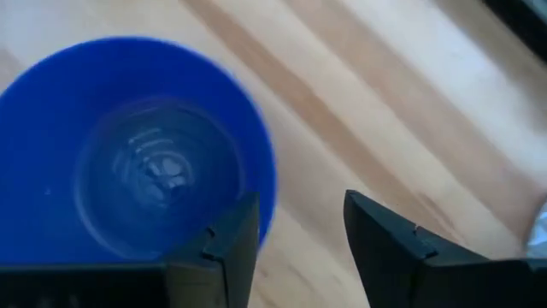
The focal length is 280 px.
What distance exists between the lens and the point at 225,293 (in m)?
0.060

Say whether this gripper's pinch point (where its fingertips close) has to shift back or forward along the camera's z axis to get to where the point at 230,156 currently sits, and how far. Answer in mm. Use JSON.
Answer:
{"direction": "forward", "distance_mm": 44}

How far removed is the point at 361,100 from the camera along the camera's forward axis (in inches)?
6.73

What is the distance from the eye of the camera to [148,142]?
5.92 inches

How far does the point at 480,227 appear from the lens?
17.3cm

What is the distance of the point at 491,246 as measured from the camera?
0.173m

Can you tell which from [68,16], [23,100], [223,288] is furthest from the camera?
[68,16]

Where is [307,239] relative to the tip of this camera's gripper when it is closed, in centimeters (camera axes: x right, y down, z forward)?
(0.7, 3.0, 5.3)

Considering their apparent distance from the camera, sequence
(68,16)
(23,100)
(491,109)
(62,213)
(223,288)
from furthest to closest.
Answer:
(491,109), (68,16), (62,213), (23,100), (223,288)

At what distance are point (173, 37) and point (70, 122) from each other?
0.243ft

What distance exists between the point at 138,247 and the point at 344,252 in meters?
0.115

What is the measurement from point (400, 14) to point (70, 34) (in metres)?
0.200

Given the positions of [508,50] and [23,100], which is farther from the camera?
[508,50]

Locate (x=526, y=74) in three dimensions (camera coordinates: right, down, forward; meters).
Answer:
(0.164, -0.054, 0.183)

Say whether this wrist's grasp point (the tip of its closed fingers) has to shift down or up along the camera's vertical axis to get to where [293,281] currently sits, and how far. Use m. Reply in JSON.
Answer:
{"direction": "down", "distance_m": 0.053}

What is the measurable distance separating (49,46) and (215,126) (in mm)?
106

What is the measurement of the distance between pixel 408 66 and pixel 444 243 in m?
0.142

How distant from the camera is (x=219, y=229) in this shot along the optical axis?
73 mm

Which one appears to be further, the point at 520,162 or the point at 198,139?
the point at 520,162

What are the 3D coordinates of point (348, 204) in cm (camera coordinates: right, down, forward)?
(2.5, 1.7, 9.7)

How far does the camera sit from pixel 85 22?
159mm

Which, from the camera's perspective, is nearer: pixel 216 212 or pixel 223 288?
pixel 223 288

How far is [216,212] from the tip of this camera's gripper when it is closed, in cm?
6.5

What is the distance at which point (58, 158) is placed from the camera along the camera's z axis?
0.420ft

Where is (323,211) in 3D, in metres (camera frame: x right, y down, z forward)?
(0.027, 0.033, 0.164)

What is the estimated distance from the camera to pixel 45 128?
118mm

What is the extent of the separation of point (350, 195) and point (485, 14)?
0.176m
